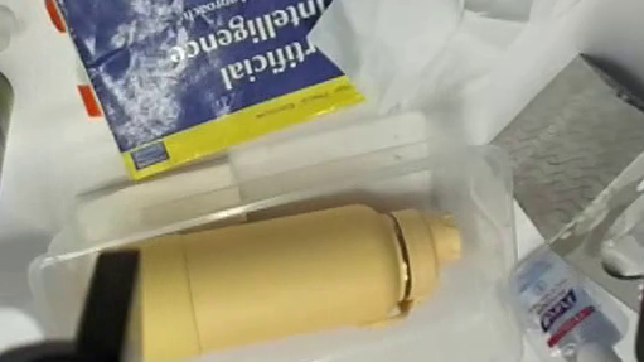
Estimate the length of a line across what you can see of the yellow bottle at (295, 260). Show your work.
Actual span ~ 8.8 cm
Opposite edges: (287, 217), (308, 331)
Span in pixels = sqrt((308 - 287)**2 + (331 - 217)**2) = 116 px
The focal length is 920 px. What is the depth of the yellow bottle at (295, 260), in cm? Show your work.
Distance = focal length * actual span / span in pixels = 920 * 8.8 / 116 = 69.8 cm
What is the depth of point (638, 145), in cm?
63.3
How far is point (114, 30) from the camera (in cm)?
61.7
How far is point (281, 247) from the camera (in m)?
0.689
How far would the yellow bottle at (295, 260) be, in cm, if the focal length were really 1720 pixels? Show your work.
Distance = focal length * actual span / span in pixels = 1720 * 8.8 / 116 = 130.5 cm
